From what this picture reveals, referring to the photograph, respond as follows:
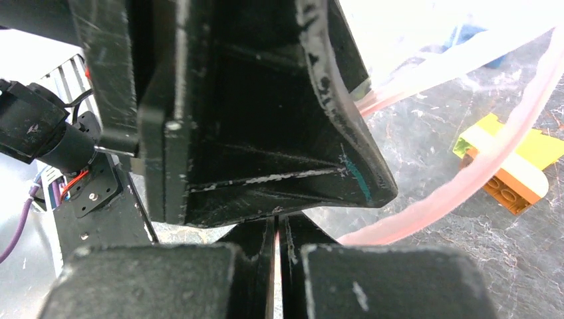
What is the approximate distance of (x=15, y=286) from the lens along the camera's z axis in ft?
1.20

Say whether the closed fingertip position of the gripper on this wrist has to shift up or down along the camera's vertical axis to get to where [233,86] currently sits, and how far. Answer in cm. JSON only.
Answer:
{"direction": "up", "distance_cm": 3.2}

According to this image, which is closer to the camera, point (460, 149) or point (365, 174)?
point (365, 174)

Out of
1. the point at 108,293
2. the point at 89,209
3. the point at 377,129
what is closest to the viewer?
the point at 108,293

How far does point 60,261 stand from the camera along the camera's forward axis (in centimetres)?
36.5

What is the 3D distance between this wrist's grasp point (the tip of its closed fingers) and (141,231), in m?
0.28

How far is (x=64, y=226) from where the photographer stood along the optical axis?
1.272 ft

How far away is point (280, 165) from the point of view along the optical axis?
0.267ft

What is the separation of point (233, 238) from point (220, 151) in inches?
1.07

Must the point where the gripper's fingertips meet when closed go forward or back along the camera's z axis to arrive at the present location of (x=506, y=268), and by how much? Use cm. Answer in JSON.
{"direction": "forward", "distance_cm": 9.0}

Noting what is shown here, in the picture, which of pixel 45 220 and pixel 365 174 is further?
pixel 45 220

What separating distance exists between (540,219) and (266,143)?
11.59 inches

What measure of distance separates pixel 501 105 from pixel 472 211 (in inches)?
5.01

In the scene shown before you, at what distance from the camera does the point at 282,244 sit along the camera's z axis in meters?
0.08

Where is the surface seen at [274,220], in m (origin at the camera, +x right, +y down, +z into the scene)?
(-0.002, 0.021, 0.101)

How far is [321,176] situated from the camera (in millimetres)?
89

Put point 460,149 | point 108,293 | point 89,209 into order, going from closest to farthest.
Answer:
point 108,293 < point 460,149 < point 89,209

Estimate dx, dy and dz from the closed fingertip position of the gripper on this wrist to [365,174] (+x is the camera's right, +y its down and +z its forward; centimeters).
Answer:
(2.9, -1.2, -5.7)

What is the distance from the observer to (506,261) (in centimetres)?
24.1

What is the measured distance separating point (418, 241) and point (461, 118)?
146 millimetres

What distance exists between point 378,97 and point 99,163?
43.4 cm

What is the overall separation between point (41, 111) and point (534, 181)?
507mm

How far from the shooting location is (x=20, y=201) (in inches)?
17.36

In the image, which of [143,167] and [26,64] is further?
[26,64]

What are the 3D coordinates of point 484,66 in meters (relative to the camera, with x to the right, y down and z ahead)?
(0.237, -0.110, 0.331)

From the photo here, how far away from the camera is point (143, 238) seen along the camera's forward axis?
34.9 cm

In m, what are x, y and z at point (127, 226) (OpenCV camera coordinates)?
(-0.195, 0.085, 0.364)
